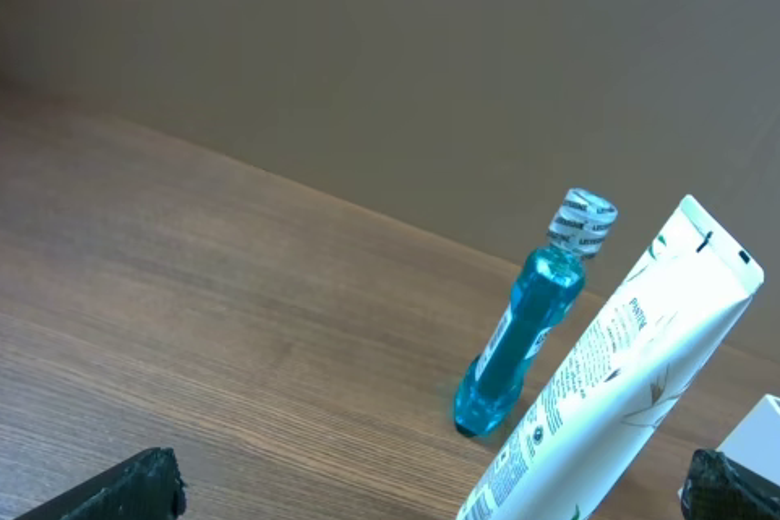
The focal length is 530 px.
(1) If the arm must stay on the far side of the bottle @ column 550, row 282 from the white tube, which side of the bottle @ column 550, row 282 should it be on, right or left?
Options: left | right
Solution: left
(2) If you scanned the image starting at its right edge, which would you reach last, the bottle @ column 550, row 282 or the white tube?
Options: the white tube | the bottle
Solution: the bottle
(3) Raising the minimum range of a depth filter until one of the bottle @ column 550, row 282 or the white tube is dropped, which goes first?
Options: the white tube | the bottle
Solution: the white tube
